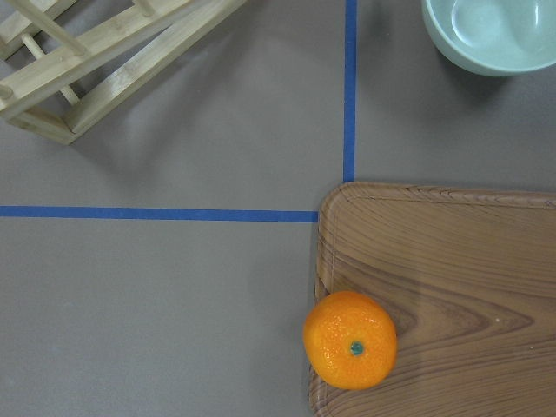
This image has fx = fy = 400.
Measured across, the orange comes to 67 mm.
